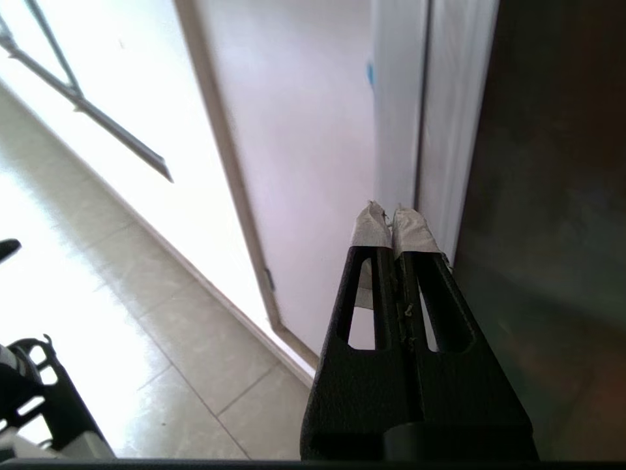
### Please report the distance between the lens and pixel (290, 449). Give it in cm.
136 centimetres.

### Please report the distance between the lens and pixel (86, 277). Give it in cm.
211 centimetres.

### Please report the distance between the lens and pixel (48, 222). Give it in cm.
242 centimetres.

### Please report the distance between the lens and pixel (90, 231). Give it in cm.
232 centimetres.

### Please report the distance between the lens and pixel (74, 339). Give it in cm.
188 centimetres.

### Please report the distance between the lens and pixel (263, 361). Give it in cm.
160 centimetres.

